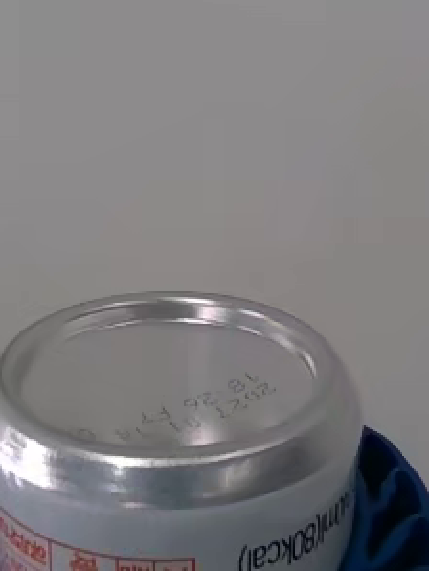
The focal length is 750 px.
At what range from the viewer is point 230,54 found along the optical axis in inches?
8.89

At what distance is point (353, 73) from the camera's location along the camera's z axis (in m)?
0.23

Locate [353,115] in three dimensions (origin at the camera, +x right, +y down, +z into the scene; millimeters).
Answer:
(43, -53, 231)

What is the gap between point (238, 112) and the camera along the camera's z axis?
0.23 m

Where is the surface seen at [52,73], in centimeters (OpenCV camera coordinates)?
(-5.2, -6.8, 23.2)

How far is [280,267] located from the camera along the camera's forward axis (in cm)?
25.5

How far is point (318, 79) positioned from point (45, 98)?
0.288ft

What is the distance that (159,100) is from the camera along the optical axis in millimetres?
233

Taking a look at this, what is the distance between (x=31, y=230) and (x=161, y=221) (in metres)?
0.05

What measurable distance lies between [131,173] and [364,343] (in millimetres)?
99

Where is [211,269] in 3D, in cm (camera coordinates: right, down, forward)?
(-0.1, -0.6, 25.9)

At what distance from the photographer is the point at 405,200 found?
0.792 feet

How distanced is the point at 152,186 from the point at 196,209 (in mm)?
16

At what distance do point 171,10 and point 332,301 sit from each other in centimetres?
11.0

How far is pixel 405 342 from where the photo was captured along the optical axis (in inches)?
10.37

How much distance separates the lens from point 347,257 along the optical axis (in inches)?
9.88

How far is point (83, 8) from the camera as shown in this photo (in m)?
0.22
